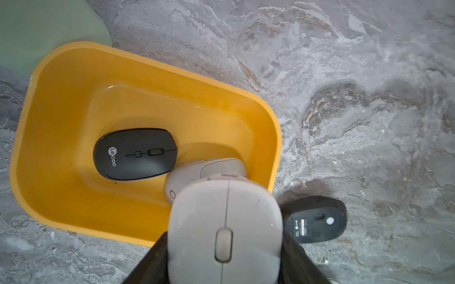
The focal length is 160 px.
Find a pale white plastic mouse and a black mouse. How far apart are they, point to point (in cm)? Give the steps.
Pale white plastic mouse: pixel (225, 233), depth ≈ 7.2 cm
Black mouse: pixel (136, 153), depth ≈ 18.3 cm
Gap in the image plane ≈ 10.4 cm
Depth gap = 18.3 - 7.2 = 11.1 cm
Total distance = √(gap in the image plane² + depth gap²) = √(10.4² + 11.1²) = 15.2 cm
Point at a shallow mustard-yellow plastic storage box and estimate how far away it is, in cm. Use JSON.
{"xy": [100, 90], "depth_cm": 20.2}
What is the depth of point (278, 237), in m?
0.074
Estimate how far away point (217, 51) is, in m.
0.219
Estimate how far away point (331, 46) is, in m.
0.236
